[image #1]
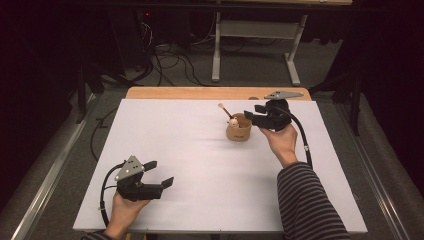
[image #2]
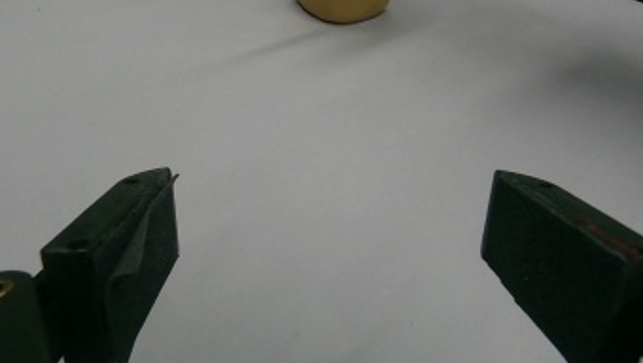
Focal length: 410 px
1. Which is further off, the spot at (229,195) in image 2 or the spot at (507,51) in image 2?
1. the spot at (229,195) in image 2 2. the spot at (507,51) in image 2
2
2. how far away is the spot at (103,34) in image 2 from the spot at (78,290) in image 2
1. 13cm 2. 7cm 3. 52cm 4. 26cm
4
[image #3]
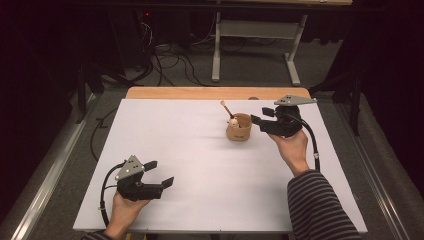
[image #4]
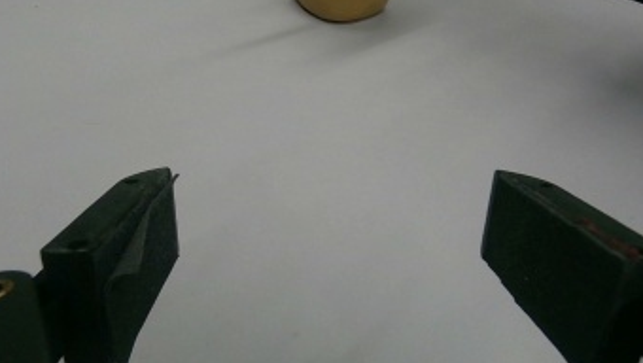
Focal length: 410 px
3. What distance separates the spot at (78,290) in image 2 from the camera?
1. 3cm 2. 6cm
2
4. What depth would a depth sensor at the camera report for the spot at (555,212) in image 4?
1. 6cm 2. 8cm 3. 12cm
2
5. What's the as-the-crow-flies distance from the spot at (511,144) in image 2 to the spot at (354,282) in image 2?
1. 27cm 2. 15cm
2
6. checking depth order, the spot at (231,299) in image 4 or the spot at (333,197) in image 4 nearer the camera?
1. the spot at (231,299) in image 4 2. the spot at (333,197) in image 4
1
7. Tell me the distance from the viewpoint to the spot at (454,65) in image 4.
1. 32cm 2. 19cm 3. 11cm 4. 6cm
1
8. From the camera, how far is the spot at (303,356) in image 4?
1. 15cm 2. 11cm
1
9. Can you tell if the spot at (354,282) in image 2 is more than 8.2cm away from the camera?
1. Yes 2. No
1
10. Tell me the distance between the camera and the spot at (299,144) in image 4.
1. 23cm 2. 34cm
1
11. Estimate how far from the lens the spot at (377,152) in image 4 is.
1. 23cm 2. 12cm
1
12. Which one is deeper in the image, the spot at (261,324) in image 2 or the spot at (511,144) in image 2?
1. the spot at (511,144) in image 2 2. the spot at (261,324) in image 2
1
